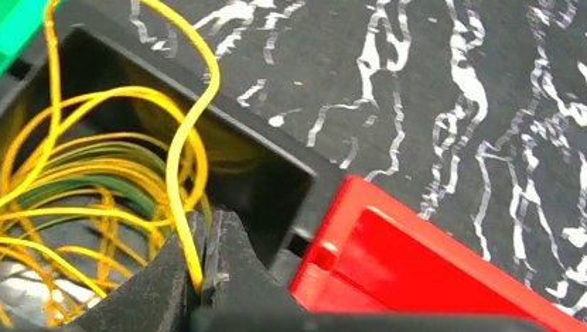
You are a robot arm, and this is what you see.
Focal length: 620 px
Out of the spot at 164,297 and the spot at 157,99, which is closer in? spot at 164,297
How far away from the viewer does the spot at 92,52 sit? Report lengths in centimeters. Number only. 21.6
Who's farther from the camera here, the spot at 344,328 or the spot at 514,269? spot at 514,269
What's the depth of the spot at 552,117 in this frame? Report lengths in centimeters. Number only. 37.4
